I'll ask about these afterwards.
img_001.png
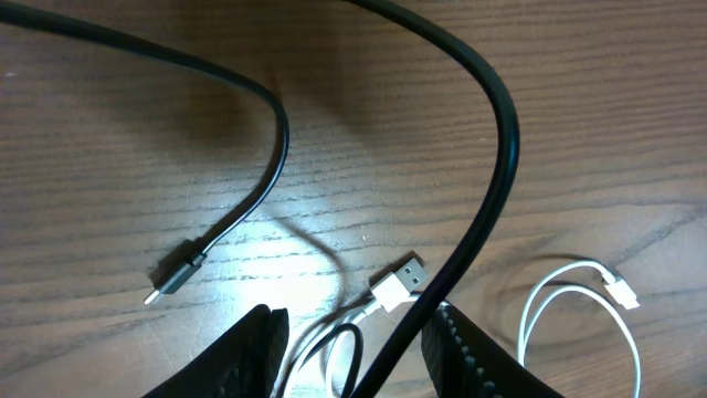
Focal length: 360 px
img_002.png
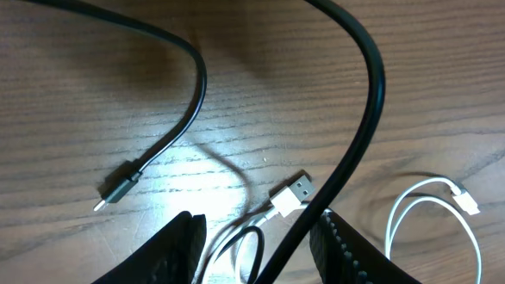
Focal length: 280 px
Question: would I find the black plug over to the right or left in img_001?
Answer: left

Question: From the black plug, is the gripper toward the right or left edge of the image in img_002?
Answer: right

